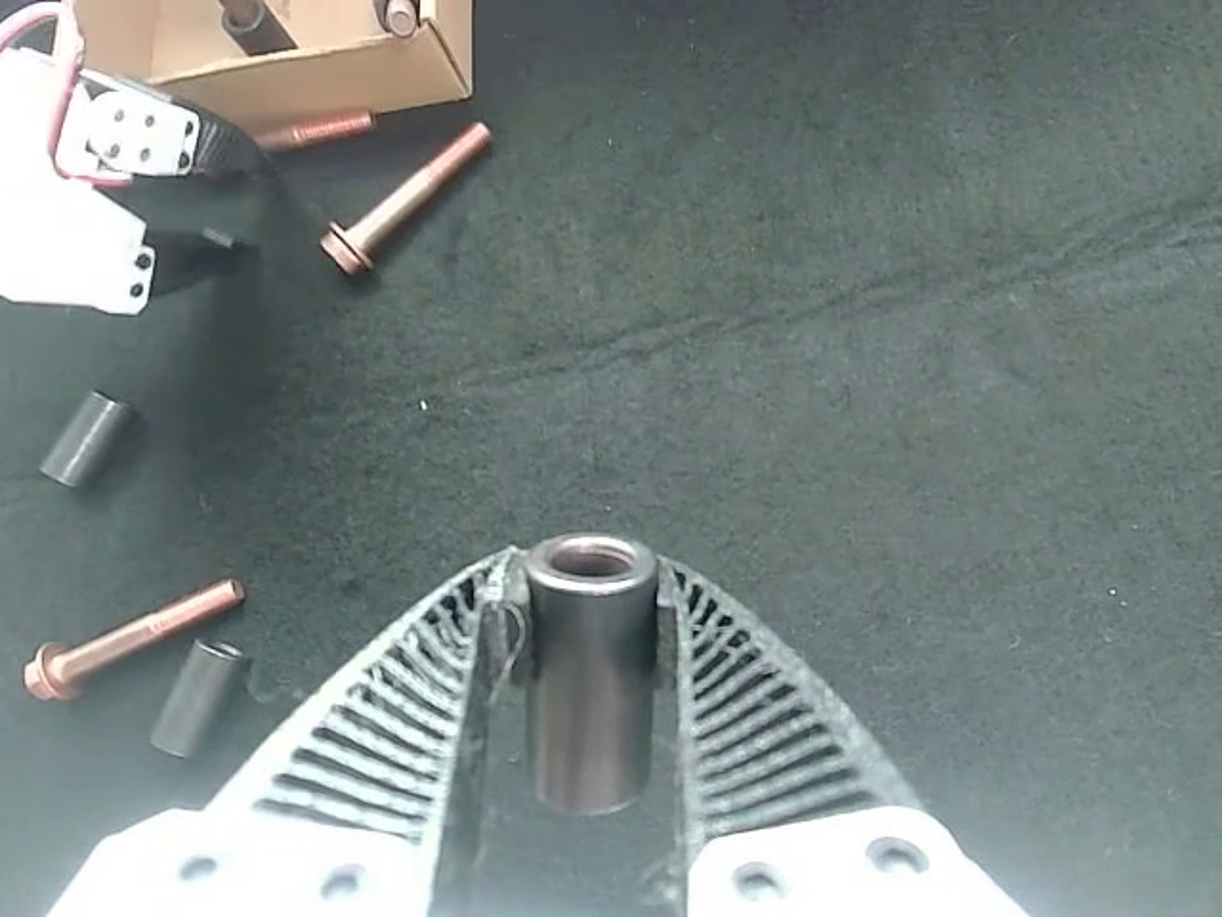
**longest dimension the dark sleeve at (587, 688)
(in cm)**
4.2

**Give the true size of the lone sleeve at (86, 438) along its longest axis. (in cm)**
3.4

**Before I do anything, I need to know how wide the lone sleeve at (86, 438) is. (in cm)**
1.6

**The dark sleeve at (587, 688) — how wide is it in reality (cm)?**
1.8

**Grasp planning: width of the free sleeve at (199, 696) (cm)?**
1.6

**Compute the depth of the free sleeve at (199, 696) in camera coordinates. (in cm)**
27.0

